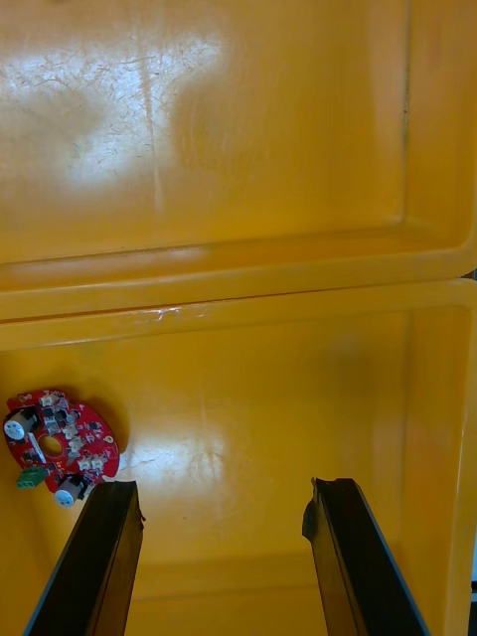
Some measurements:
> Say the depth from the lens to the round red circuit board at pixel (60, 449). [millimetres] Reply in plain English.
From where the picture was taken, the round red circuit board at pixel (60, 449) is about 290 mm away.
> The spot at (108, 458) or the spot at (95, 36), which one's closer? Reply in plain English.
The nearer to the camera, of the spot at (95, 36) and the spot at (108, 458), is the spot at (95, 36).
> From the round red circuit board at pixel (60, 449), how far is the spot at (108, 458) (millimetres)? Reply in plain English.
Measured point to point, the round red circuit board at pixel (60, 449) and the spot at (108, 458) are 41 mm apart.
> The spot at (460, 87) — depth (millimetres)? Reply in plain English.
The scene depth at the spot at (460, 87) is 181 mm.
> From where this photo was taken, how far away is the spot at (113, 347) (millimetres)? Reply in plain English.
From where the picture was taken, the spot at (113, 347) is about 272 mm away.
